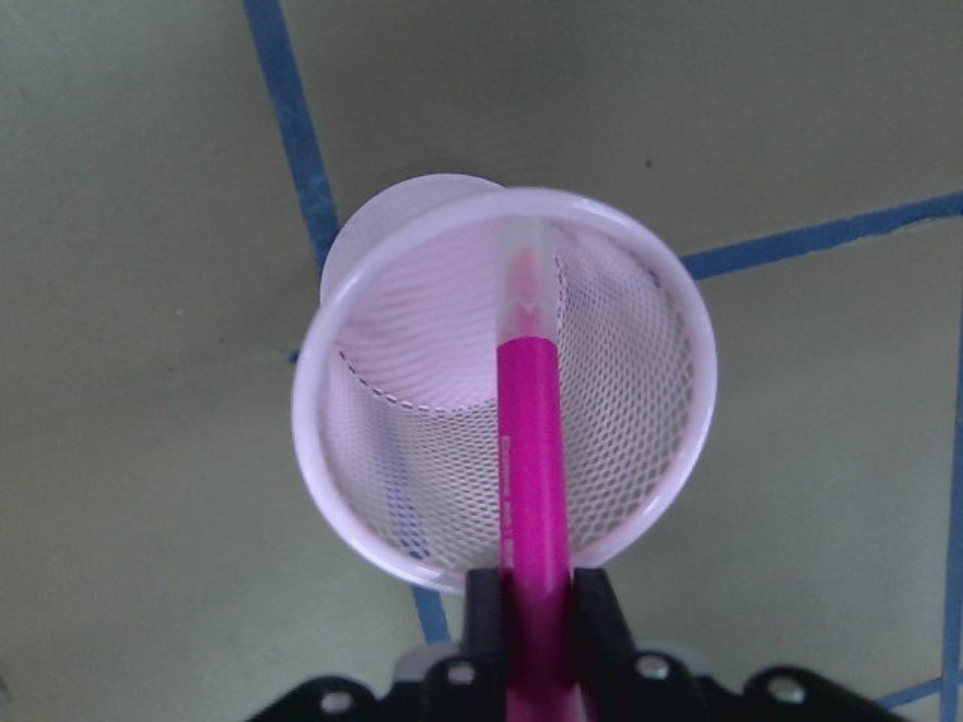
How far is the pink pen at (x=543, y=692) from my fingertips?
The gap is 2.7 centimetres.
